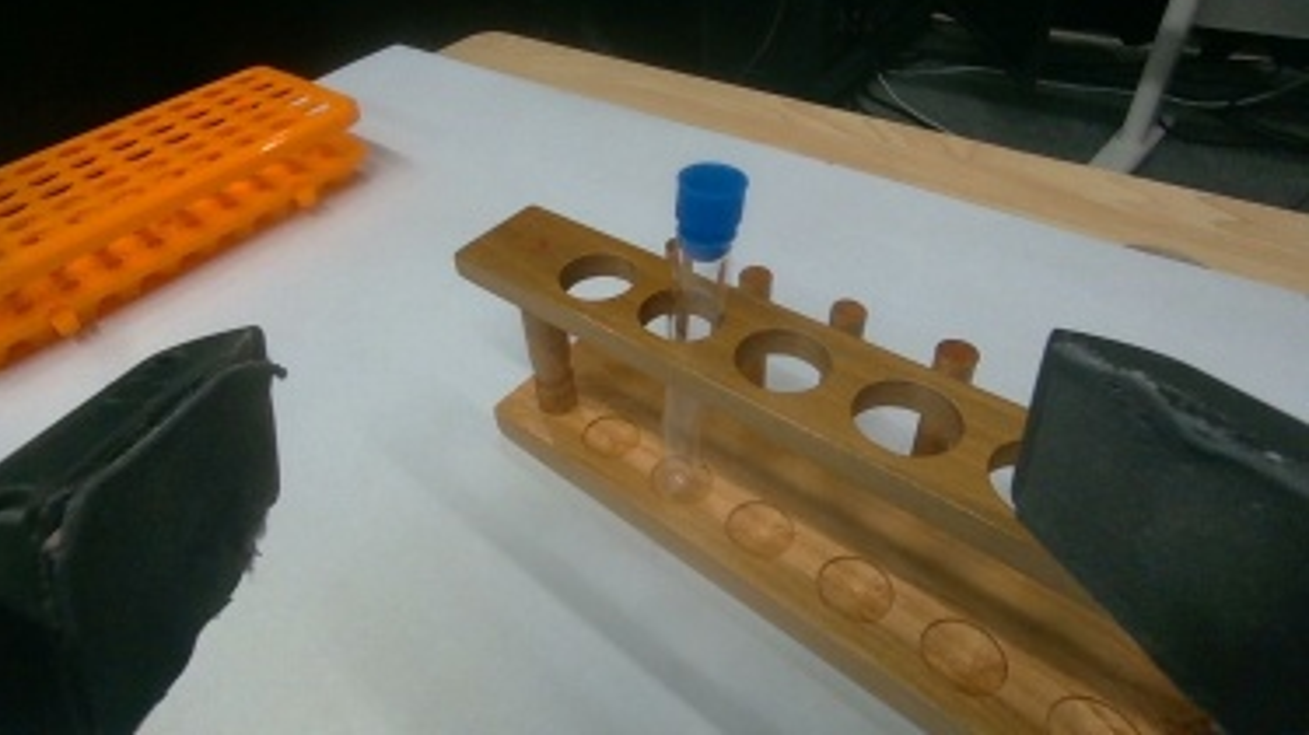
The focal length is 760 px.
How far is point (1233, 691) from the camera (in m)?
0.064
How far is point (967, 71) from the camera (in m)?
1.857
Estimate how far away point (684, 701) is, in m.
0.206
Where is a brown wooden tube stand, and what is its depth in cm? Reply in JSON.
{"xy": [852, 530], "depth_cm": 22.3}
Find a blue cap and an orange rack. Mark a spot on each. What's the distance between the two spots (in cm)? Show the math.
Blue cap: at (712, 183), depth ≈ 17.2 cm
Orange rack: at (57, 236), depth ≈ 35.8 cm
Gap across the image ≈ 27.4 cm
Depth gap = 35.8 - 17.2 = 18.6 cm
Distance = √(gap across the image² + depth gap²) = √(27.4² + 18.6²) = 33.1 cm
